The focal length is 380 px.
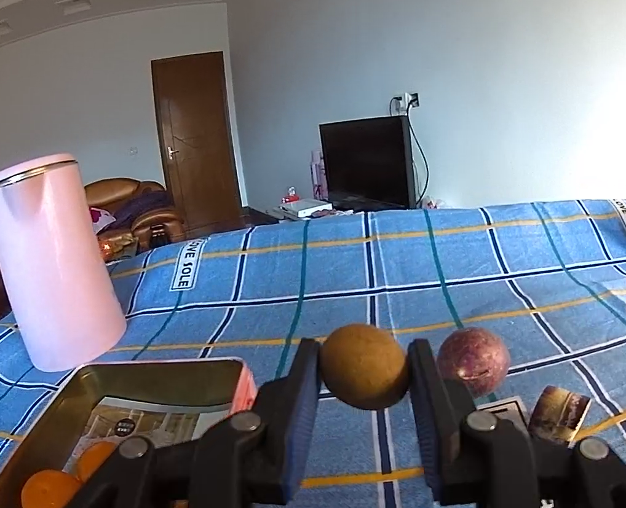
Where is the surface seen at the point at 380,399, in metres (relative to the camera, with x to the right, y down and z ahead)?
(0.019, 0.042, 0.102)

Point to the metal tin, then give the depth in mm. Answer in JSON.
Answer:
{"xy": [159, 377], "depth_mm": 251}

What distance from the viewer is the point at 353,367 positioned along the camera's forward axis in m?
0.10

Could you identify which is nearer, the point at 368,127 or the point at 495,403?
the point at 495,403

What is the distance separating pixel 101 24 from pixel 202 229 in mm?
2809

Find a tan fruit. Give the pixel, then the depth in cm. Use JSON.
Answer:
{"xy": [365, 367], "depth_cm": 10.3}

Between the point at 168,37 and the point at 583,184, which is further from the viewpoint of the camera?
the point at 168,37

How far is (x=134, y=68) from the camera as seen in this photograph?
139.78 inches

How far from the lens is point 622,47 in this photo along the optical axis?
0.73 metres

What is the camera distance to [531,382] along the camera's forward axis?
0.731ft

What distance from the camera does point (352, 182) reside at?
2.05 meters

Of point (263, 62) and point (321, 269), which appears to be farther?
point (263, 62)

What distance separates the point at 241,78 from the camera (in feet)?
12.50

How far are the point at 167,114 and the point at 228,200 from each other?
4.269ft

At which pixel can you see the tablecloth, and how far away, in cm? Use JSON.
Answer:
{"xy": [497, 259], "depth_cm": 40.2}

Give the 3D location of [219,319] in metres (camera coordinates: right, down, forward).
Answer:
(-0.103, 0.071, 0.397)

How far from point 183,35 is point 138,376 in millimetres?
4594

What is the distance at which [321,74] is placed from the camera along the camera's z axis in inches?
93.11

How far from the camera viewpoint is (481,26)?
1.19 m

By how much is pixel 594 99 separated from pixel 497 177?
21.42 inches
